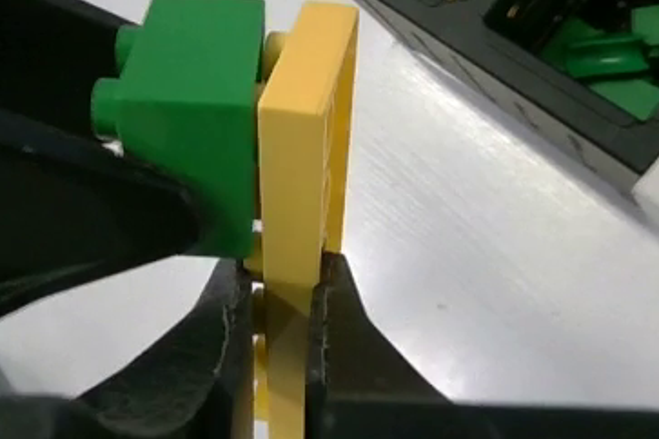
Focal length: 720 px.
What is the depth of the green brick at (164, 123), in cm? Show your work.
Real span ≈ 2.4 cm
Edge pixels: (92, 120), (255, 128)
Apparent span = sqrt((255 - 92)^2 + (128 - 120)^2) = 163 px
Distance = focal length * real span / apparent span = 720 * 2.4 / 163 = 10.6 cm
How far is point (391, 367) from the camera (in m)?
0.09
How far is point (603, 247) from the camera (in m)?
0.38
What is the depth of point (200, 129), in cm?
10.3
